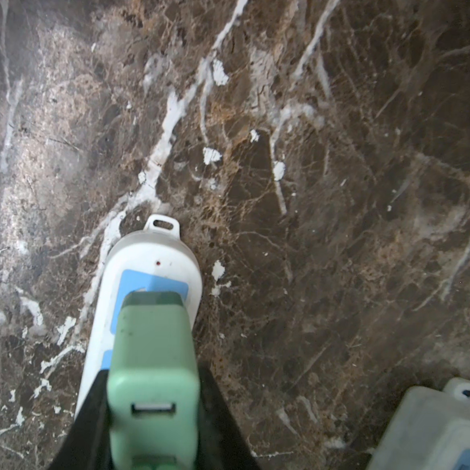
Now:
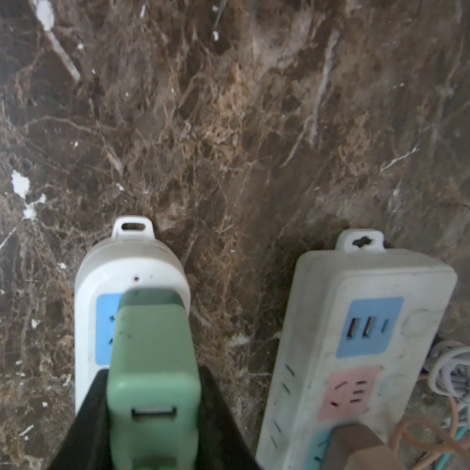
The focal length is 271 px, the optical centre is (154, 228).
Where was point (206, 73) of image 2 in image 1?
[374, 230]
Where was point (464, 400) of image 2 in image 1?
out of view
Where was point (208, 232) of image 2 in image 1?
[339, 344]
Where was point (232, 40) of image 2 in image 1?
[400, 214]
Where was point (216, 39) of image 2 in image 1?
[389, 210]
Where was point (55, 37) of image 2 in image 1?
[279, 185]
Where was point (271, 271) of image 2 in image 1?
[381, 392]
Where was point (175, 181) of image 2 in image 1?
[327, 298]
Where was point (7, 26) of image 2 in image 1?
[252, 172]
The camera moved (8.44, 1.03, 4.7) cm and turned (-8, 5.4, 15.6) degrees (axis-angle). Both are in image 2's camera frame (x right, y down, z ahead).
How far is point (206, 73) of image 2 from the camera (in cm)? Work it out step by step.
Same point in image 1: (374, 230)
Lens distortion: small, but non-square pixels can throw off triangulation
Depth by eye: about 12.1 cm
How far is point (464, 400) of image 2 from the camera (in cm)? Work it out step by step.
Same point in image 1: out of view, so can't triangulate
Depth by eye: about 20.5 cm
